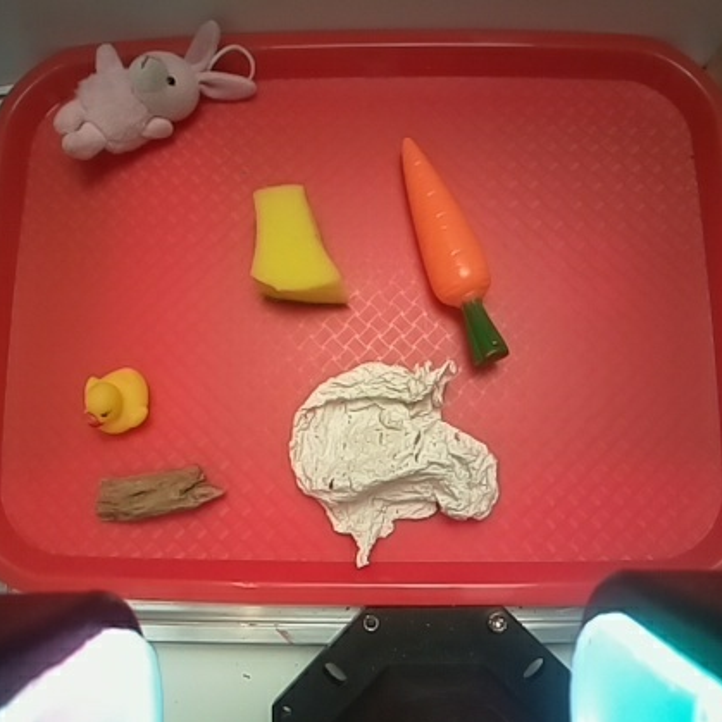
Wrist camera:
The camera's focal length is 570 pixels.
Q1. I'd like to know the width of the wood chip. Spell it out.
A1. Two centimetres.

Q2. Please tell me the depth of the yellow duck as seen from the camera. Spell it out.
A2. Twenty-nine centimetres.

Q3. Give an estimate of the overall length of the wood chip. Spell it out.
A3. Six centimetres.

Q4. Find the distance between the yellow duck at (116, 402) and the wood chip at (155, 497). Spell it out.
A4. Five centimetres.

